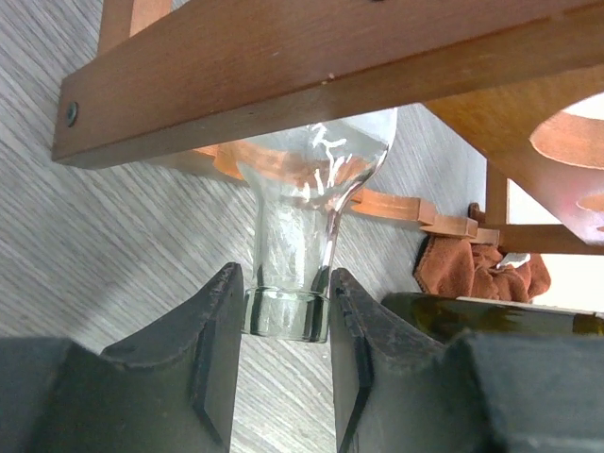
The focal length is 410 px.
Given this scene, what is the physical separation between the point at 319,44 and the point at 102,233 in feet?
0.386

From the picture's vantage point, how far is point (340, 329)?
0.326ft

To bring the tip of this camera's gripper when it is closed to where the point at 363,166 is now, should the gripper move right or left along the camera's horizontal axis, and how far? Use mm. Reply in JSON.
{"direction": "right", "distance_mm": 27}

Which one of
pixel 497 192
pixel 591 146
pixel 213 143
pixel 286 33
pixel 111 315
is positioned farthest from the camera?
pixel 497 192

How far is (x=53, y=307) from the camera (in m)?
0.135

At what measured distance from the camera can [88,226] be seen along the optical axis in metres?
0.145

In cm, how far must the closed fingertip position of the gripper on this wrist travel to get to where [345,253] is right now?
13.1

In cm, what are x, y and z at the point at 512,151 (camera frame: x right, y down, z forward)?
(5.7, -2.0, 11.2)

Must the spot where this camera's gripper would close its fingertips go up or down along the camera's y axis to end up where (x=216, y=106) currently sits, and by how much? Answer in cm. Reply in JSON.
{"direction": "up", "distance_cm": 4.3}

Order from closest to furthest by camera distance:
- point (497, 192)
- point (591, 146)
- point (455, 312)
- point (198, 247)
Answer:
point (591, 146) → point (198, 247) → point (455, 312) → point (497, 192)

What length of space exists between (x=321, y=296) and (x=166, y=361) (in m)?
0.078

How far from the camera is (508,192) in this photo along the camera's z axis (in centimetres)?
43.7

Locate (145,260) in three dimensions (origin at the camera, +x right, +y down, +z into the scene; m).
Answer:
(-0.063, 0.014, 0.162)

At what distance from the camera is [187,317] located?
96 millimetres

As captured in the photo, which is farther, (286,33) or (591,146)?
(591,146)

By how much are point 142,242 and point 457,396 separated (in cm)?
14.6

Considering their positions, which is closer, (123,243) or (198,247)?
(123,243)

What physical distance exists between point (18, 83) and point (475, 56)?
0.139 meters

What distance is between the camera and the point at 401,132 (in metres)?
0.339

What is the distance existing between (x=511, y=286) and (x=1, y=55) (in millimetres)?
445

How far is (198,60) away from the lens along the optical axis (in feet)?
0.283

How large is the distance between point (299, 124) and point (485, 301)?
0.786 feet

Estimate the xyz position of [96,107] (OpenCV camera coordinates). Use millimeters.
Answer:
(-60, -35, 117)

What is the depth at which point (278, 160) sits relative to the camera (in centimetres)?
12.6

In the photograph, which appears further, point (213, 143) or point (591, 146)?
point (591, 146)

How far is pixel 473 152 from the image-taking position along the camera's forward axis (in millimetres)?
478

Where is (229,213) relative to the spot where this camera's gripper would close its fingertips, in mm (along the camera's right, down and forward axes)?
(-28, -25, 47)
